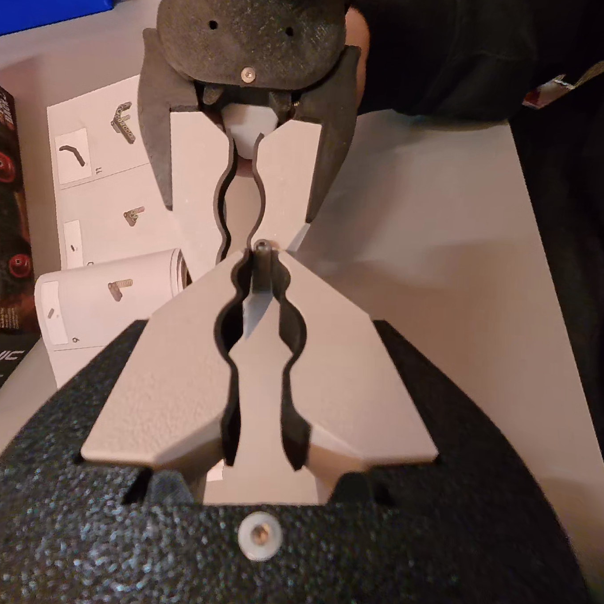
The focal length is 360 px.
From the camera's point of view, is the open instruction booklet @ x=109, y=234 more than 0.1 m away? Yep.
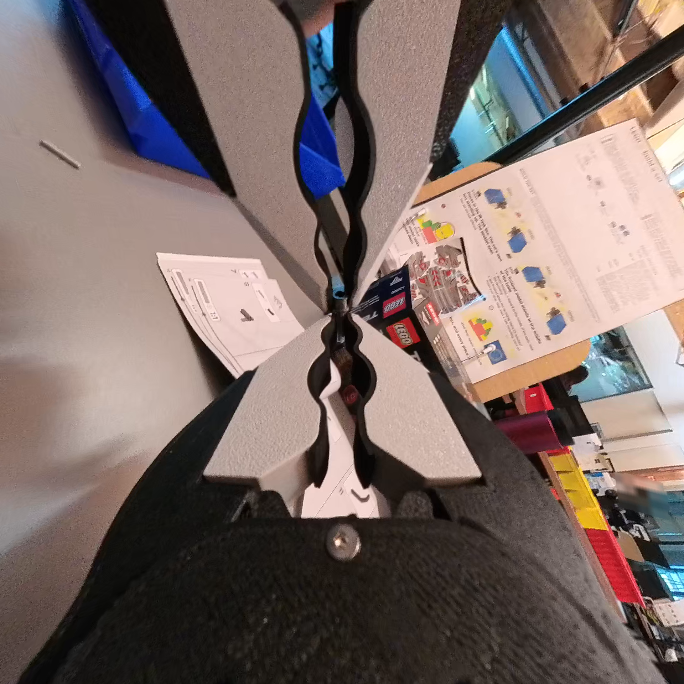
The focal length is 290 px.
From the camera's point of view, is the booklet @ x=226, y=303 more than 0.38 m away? Nope.
